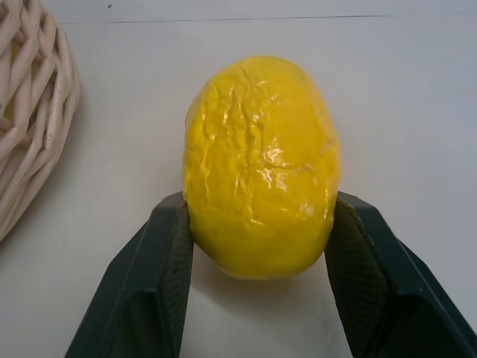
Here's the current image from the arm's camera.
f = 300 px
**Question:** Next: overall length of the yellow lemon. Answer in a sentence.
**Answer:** The maximum extent of the yellow lemon is roughly 6.5cm.

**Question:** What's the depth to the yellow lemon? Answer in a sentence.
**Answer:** The z-distance from the camera to the yellow lemon is 7.6cm.

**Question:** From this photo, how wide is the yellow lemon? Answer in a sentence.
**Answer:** The estimated width of the yellow lemon is 4.4cm.

